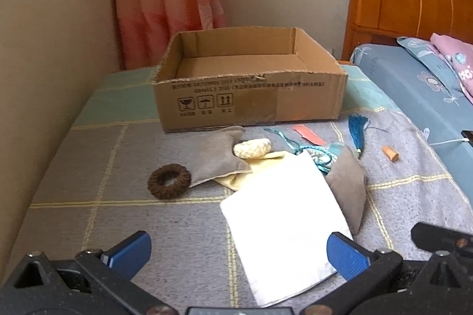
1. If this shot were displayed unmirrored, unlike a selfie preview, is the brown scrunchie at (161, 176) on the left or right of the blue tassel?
Left.
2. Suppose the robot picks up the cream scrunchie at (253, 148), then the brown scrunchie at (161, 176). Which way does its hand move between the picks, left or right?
Left.
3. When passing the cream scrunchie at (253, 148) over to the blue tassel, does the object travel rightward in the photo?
Yes.
